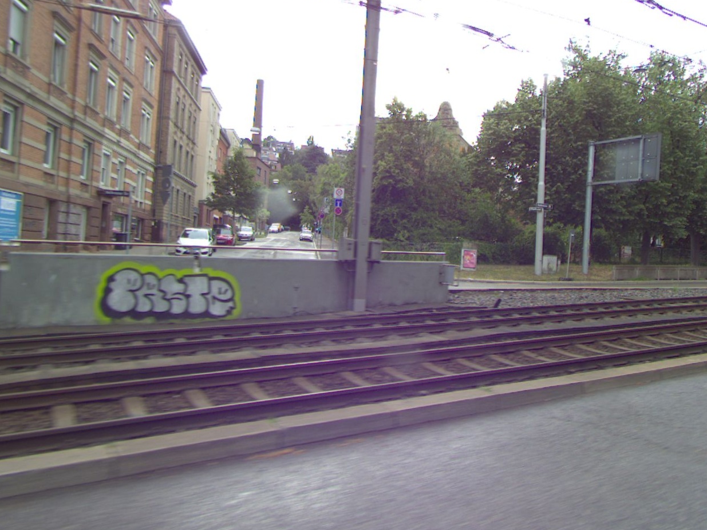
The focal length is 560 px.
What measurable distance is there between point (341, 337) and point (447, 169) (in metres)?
28.8

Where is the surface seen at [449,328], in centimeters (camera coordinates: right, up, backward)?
(163, -104, -959)

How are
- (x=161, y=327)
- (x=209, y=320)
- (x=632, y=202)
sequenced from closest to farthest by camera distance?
1. (x=161, y=327)
2. (x=209, y=320)
3. (x=632, y=202)

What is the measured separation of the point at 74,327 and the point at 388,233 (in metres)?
28.8

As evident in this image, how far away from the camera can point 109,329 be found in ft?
32.4

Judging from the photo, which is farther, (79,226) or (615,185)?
(615,185)

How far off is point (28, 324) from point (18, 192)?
13.6 metres

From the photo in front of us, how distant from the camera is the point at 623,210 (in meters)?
34.0

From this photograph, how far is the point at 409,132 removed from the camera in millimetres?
35586

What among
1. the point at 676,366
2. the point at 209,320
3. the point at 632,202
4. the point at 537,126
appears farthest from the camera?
the point at 632,202

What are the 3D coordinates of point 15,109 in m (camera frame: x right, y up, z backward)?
(-12.38, 5.50, -20.63)

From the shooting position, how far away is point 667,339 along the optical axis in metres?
10.1

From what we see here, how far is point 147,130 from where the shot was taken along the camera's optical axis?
36.9m

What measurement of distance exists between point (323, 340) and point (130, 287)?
4321mm

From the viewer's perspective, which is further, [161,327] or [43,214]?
[43,214]

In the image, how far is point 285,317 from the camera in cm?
1053

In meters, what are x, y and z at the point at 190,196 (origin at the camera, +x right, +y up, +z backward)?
(-14.88, 6.06, -51.37)

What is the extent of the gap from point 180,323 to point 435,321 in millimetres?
4759

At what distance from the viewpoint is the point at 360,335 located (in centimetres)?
931

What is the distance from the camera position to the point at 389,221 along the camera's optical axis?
35.8m

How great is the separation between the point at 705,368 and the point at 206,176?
58.0m

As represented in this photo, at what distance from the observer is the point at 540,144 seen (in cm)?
2952

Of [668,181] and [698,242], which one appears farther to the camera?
[698,242]
